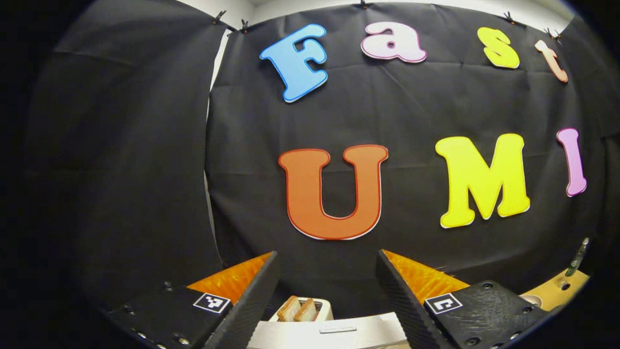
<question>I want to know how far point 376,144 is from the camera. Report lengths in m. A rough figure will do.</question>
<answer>The distance between the lens and point 376,144 is 0.54 m.</answer>
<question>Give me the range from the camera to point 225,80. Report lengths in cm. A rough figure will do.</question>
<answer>The z-distance from the camera to point 225,80 is 67 cm.</answer>
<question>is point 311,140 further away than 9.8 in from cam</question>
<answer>Yep.</answer>
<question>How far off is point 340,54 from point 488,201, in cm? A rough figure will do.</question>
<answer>Going straight from point 488,201 to point 340,54 covers 71 cm.</answer>
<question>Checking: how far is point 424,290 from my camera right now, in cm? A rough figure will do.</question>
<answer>The estimated depth of point 424,290 from the camera is 8 cm.</answer>
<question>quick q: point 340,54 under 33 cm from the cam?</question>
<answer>Nope.</answer>
